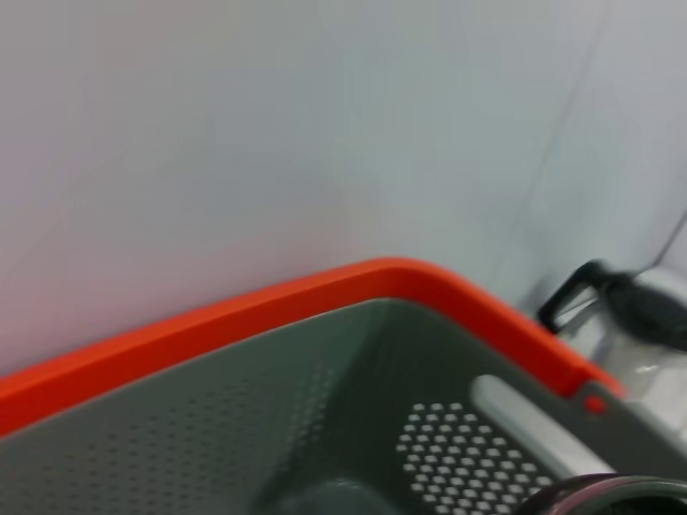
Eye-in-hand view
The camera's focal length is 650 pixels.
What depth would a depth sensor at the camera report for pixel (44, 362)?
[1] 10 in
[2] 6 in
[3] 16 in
[1]
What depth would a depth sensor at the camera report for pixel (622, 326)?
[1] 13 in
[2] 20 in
[2]
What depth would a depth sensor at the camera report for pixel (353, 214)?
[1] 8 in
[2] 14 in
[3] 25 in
[2]
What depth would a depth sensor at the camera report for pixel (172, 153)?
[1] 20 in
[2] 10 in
[2]
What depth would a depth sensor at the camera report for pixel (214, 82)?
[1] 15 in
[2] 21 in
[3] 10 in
[3]
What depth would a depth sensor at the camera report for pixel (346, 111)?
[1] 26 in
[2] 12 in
[2]
